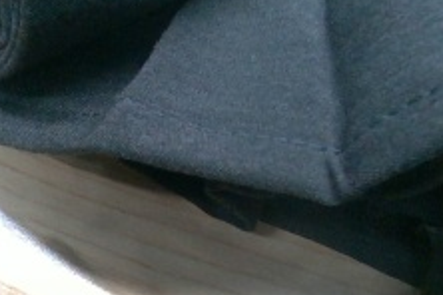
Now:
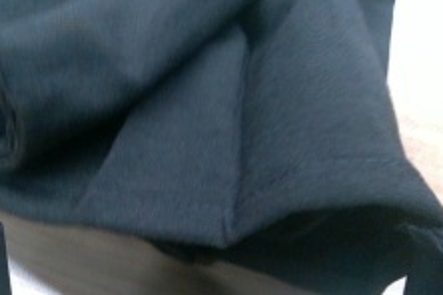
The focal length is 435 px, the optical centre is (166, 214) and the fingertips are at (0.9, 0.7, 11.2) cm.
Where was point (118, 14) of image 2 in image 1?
out of view
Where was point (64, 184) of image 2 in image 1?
[82, 99]
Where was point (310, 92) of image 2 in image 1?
out of view
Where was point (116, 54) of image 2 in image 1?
out of view
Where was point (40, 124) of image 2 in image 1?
[51, 14]
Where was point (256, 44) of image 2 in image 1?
out of view
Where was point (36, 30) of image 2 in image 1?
out of view
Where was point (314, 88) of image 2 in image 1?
out of view
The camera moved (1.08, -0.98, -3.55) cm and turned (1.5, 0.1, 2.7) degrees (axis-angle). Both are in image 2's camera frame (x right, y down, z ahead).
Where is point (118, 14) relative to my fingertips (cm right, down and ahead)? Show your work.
Match in image 1: out of view, so can't triangulate
Estimated depth: about 11.8 cm
Right of the camera = (x - centre x) * depth / focal length = (118 - 166) * 11.8 / 435 = -1.3 cm
Down from the camera = (y - centre y) * depth / focal length = (14 - 214) * 11.8 / 435 = -5.4 cm
From the fingertips = (right, down, depth) - fingertips = (-1.3, -5.4, 11.8) - (0.9, 0.7, 11.2) = (-2.2, -6.1, 0.6) cm
Between the fingers? no
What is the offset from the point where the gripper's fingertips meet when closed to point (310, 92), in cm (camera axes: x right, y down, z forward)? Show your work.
Match in image 1: out of view, so can't triangulate
Estimated depth: about 10.3 cm
Right of the camera = (x - centre x) * depth / focal length = (310 - 166) * 10.3 / 435 = 3.4 cm
Down from the camera = (y - centre y) * depth / focal length = (92 - 214) * 10.3 / 435 = -2.9 cm
From the fingertips = (right, down, depth) - fingertips = (3.4, -2.9, 10.3) - (0.9, 0.7, 11.2) = (2.5, -3.6, -0.9) cm
Between the fingers? no
